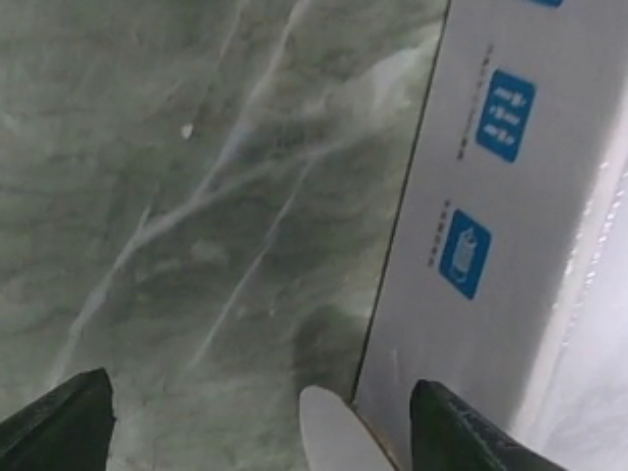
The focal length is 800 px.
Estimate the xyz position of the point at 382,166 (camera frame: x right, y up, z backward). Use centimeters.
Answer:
(1.6, 1.6, -19.3)

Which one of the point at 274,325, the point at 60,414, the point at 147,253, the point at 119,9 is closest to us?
the point at 60,414

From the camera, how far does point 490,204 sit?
165 mm

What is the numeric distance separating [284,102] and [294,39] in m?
0.01

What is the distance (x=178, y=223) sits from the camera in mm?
178

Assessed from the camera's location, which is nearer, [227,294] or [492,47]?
[492,47]

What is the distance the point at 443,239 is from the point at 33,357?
9.6cm

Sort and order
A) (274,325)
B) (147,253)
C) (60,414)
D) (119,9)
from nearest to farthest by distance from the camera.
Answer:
(60,414) < (119,9) < (147,253) < (274,325)

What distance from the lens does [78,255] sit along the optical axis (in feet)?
0.56

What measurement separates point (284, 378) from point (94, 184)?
0.07 meters

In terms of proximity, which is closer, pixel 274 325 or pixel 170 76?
pixel 170 76

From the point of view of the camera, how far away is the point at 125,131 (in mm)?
166

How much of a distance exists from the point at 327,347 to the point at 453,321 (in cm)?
4.4

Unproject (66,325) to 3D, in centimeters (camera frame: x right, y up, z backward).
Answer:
(-5.6, -2.0, -17.7)

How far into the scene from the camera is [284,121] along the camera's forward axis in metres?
0.18

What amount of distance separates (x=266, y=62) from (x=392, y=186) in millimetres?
46

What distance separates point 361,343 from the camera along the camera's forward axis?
212 millimetres

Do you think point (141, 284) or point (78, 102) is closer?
point (78, 102)

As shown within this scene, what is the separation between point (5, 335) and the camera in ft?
0.57

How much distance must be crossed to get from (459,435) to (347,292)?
0.10 meters

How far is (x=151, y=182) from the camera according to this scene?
0.564 ft

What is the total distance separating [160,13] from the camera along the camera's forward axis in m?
0.16

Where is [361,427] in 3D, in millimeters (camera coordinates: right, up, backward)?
(13, -52, -212)
